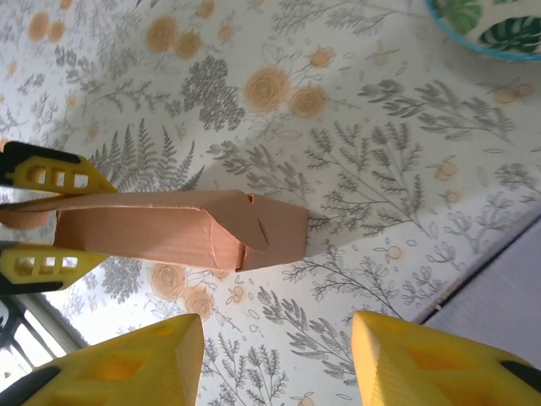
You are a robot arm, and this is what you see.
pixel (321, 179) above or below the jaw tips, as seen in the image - above
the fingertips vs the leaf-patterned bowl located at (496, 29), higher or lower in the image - lower
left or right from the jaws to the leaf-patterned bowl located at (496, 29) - right
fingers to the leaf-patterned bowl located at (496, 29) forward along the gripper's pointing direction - 17.6cm
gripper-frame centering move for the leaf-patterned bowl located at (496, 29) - right: 14.9cm and up: 8.4cm
